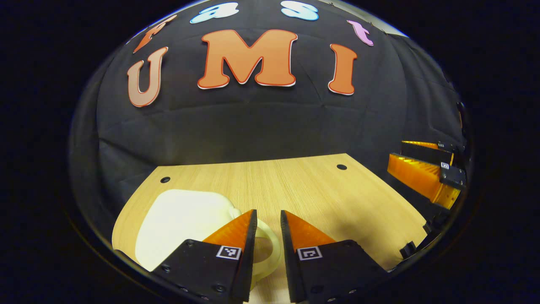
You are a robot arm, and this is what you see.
> I'd like the distance from the camera to the spot at (345, 93). Use cm.
49.8 centimetres
> I'd like the distance from the camera to the spot at (306, 79). Use cm.
45.5 centimetres
> I'd like the distance from the camera to the spot at (332, 205). Use cm.
38.7 centimetres
> I'd like the distance from the camera to the spot at (333, 70). Use cm.
43.1 centimetres
